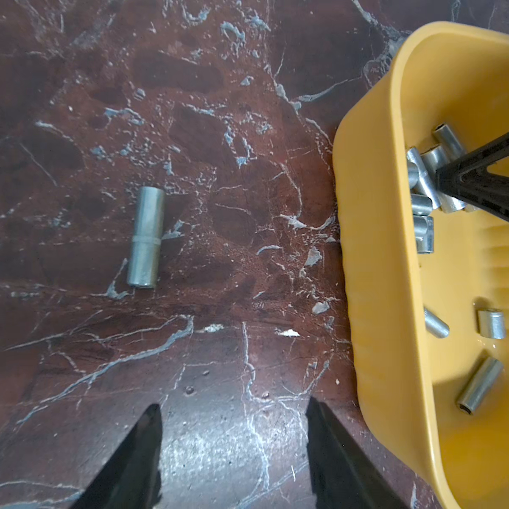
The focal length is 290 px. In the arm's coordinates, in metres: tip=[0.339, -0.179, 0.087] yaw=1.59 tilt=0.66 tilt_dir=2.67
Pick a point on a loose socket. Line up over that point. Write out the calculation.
Loose socket: at (146, 236)
Where the gripper would land: (193, 361)
Offset right in the picture ≈ -0.028 m
Offset up in the picture ≈ 0.064 m
Picture right, in the arm's axes = (cos(yaw), sin(yaw)) = (cos(1.59), sin(1.59)) = (-0.019, 1.000)
Picture up, in the arm's axes = (-sin(yaw), cos(yaw)) = (-1.000, -0.019)
Move = offset right × picture right + offset up × picture up = -0.028 × (-0.019, 1.000) + 0.064 × (-1.000, -0.019) = (-0.063, -0.029) m
Target = tip + move = (0.339, -0.179) + (-0.063, -0.029) = (0.276, -0.208) m
Distance to move = √((-0.063)² + (-0.029)²) = 0.069 m
Lined up already (within 0.02 m)? 0.069 ≥ 0.02, so no
